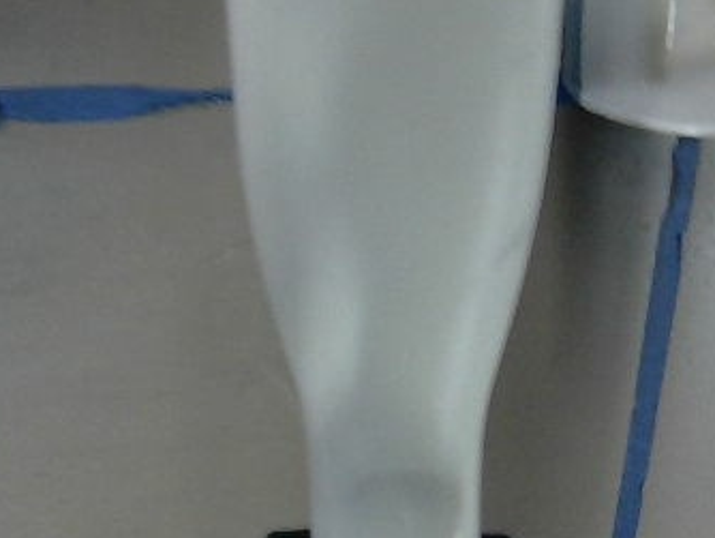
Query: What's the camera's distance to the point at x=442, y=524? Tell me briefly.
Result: Depth: 143 mm.
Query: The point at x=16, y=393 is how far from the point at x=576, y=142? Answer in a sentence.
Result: It comes to 188 mm.
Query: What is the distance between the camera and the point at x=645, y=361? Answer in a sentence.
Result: I'd say 347 mm.
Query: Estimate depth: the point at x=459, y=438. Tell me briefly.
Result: 146 mm from the camera.
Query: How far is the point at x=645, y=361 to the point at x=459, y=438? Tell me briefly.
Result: Roughly 218 mm.
